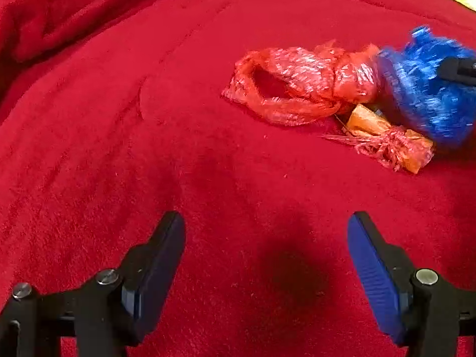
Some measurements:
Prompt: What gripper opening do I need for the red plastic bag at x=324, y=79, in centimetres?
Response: 5.7 centimetres

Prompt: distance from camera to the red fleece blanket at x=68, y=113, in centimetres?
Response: 21.5 centimetres

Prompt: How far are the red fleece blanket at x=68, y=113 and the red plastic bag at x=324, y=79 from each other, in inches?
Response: 8.0 inches

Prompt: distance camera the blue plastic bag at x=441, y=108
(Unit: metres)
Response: 0.192 metres

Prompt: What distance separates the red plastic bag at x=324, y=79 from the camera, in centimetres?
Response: 21.0 centimetres

